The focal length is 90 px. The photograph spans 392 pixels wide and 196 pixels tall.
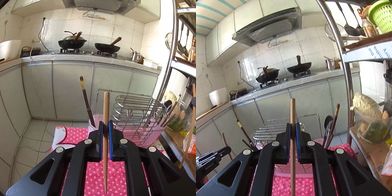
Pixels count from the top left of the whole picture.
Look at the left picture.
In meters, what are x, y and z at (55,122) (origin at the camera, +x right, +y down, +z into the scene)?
(-0.544, 0.299, 1.054)

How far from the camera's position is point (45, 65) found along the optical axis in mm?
738

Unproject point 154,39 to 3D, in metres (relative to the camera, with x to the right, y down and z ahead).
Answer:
(0.769, -0.828, 0.928)

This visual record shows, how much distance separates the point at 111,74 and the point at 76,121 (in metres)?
0.702

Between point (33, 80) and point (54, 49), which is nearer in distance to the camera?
point (33, 80)

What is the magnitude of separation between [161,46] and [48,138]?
5.593 feet

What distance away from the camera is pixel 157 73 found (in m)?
0.917

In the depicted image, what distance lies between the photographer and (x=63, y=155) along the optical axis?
64 mm

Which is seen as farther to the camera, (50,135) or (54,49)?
(54,49)

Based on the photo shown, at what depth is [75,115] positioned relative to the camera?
1058 mm

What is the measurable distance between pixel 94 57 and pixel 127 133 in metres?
0.670

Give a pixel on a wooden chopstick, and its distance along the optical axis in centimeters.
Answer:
(106, 108), 12.0 centimeters

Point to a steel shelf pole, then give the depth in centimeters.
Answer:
[167,73], 42.8 centimeters

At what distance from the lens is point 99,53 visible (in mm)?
1036

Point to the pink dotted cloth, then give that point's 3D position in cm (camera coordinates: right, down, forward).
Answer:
(75, 133), at (-10.5, 16.2, 39.5)

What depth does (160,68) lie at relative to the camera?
2.937 feet

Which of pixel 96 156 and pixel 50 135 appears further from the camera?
pixel 50 135

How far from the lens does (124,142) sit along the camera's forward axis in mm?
77

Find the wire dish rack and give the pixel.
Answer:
(135, 105)

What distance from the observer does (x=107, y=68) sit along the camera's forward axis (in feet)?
2.769
